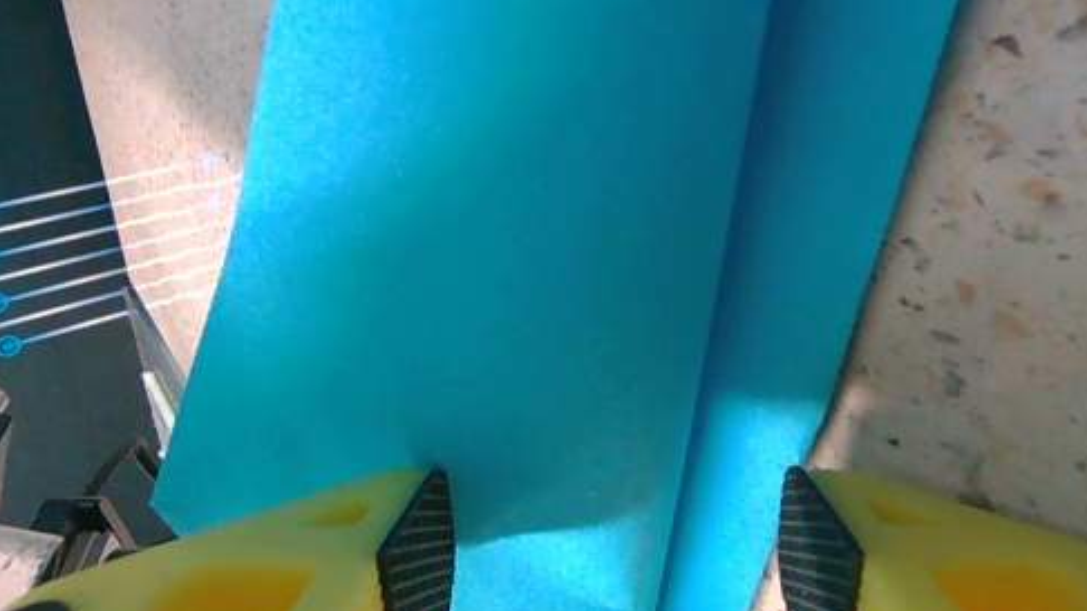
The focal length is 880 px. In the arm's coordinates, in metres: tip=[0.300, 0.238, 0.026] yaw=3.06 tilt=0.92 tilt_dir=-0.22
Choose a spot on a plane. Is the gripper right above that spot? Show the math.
Plane: pixel (560, 88)
Spot straight below the gripper: (693, 470)
Gap right in the picture ≈ -0.010 m
Gap up in the picture ≈ 0.044 m
Picture right, in the arm's axes = (cos(yaw), sin(yaw)) = (cos(3.06), sin(3.06)) = (-0.997, 0.082)
Picture up, in the arm's axes = (-sin(yaw), cos(yaw)) = (-0.082, -0.997)
Move = gap right × picture right + gap up × picture up = -0.010 × (-0.997, 0.082) + 0.044 × (-0.082, -0.997) = (0.006, -0.045) m
New position = tip + move = (0.300, 0.238) + (0.006, -0.045) = (0.306, 0.193) m
Length of the move = √(0.006² + (-0.045)²) = 0.045 m
Lined up (within 0.02 m)? 0.045 ≥ 0.02, so no
